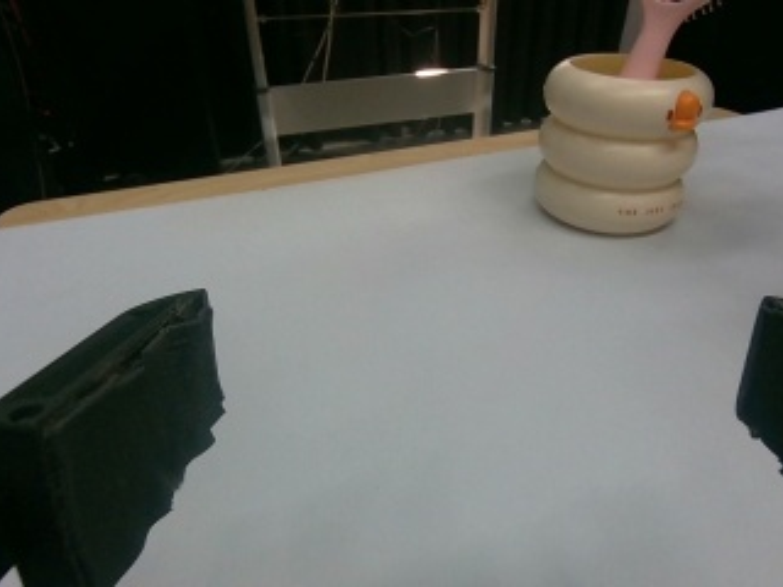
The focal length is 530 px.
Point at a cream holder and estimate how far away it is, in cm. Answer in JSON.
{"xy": [617, 130], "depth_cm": 31.2}
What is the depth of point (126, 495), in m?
0.066
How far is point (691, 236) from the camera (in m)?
0.355
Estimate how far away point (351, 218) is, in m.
0.375
